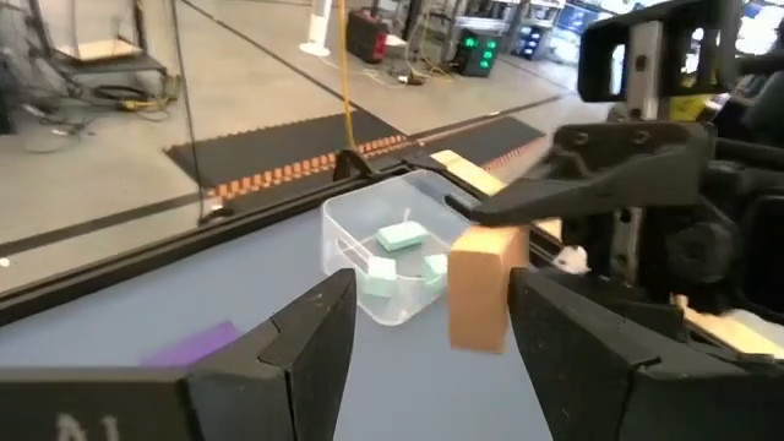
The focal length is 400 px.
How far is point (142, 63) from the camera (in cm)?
238.3
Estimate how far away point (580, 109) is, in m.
4.444
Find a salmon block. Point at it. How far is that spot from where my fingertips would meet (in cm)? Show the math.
Where the fingertips would meet: at (432, 293), depth ≈ 11.0 cm
Salmon block: at (489, 290), depth ≈ 11.0 cm
Ahead = object depth − fingertip depth = 11.0 − 11.0 = 0.0 cm
Right of the fingertips ≈ 1.6 cm
Down from the fingertips ≈ -0.1 cm
Total distance = √(ahead² + right² + down²) = √(0.0² + 1.6² + (-0.1)²) = 1.6 cm
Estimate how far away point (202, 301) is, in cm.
38.7
